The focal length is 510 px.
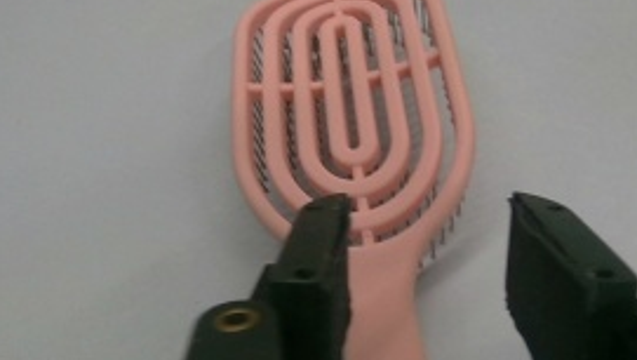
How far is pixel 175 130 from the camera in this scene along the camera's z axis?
203 millimetres

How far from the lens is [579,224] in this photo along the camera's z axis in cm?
8.3

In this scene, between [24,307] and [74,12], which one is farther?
[74,12]

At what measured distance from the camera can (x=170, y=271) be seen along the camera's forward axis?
17.3 cm

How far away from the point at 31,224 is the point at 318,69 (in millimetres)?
112

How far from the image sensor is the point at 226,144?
7.78 inches

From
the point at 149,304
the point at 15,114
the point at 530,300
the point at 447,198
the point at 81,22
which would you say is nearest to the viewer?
the point at 530,300

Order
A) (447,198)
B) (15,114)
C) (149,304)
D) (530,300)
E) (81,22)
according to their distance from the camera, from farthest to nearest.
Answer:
(81,22)
(15,114)
(149,304)
(447,198)
(530,300)

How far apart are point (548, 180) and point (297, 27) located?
0.104m

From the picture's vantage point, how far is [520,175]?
0.587 ft

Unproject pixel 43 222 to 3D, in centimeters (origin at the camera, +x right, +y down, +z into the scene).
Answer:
(-9.4, 1.5, 18.7)

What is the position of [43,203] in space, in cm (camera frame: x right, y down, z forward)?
(-9.6, 0.9, 19.1)

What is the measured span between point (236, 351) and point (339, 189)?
8.9 cm

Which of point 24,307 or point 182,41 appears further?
point 182,41

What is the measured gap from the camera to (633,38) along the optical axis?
0.681 ft

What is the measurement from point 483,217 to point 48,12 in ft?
0.683

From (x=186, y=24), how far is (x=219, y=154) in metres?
0.072

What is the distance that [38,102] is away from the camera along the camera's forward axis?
216mm

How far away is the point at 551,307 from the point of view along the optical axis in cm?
7.9

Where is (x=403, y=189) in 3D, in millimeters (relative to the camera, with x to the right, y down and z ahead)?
(26, 3, 151)

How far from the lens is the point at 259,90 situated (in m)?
0.171

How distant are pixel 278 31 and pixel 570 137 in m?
0.114

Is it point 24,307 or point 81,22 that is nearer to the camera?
point 24,307
